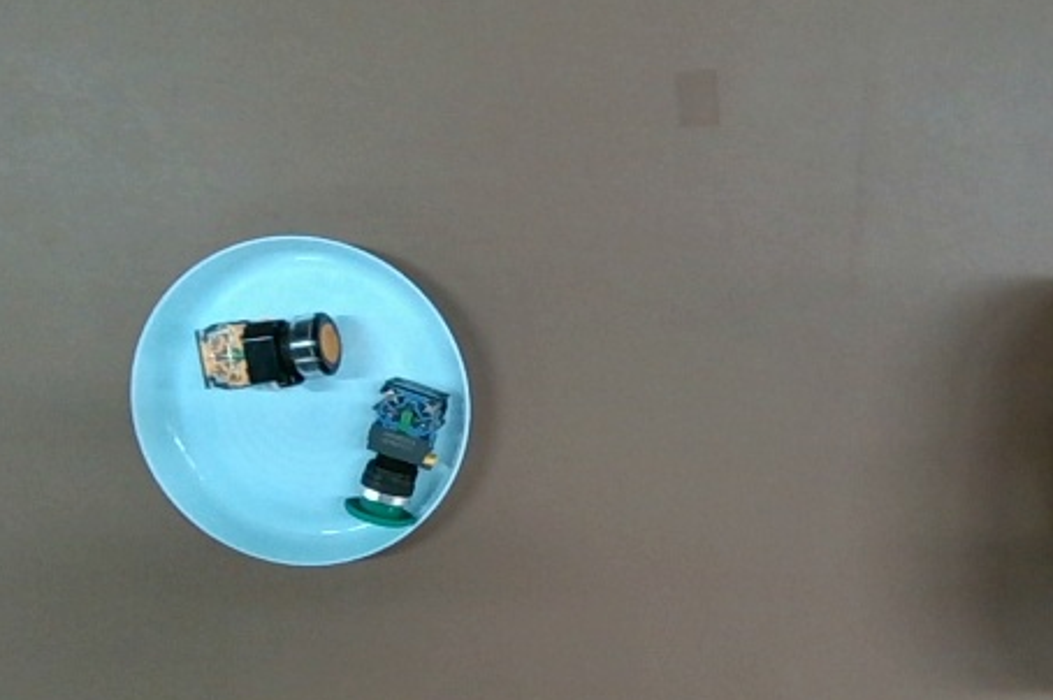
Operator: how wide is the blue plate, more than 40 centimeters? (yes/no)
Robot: No
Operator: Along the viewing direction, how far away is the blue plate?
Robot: 51.6 centimeters
